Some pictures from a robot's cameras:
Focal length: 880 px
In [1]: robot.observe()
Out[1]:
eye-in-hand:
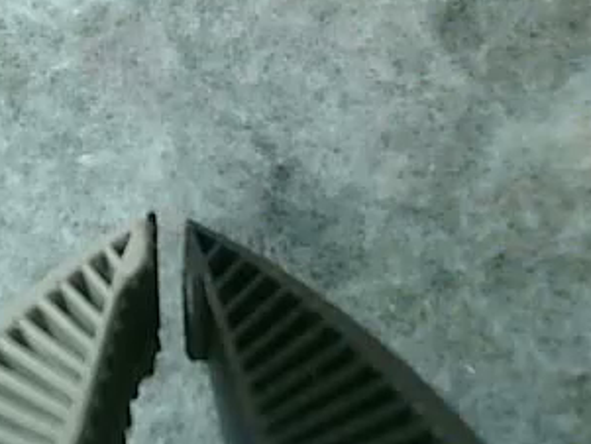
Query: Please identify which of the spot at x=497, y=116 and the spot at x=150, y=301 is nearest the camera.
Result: spot at x=150, y=301
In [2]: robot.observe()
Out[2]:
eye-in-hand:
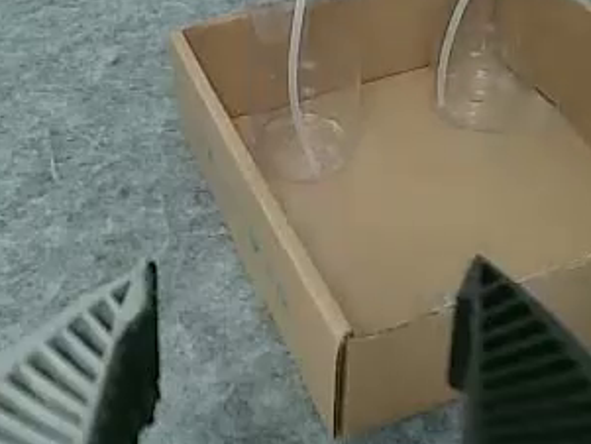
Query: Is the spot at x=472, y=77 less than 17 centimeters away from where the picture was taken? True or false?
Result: False
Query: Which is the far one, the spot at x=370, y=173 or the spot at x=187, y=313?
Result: spot at x=370, y=173
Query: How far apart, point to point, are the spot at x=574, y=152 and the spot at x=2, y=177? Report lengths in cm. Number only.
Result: 22.1
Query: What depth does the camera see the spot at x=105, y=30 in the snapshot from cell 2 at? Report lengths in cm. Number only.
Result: 39.8
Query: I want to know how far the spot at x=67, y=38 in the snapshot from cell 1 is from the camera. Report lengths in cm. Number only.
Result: 19.3
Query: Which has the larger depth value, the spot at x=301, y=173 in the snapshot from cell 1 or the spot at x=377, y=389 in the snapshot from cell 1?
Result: spot at x=301, y=173 in the snapshot from cell 1
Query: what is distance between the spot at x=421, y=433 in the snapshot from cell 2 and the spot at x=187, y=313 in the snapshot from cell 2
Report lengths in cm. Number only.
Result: 8.1
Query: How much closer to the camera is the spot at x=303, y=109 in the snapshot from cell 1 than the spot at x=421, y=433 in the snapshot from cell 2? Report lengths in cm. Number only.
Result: 8.3
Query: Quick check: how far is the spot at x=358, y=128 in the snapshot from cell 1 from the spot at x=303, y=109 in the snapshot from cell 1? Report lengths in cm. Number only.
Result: 1.2
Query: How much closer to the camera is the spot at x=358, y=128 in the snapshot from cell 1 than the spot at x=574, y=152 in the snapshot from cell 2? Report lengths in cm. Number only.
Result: 17.3
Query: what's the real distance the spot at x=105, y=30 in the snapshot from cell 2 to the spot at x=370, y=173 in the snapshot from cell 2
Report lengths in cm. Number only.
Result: 14.3
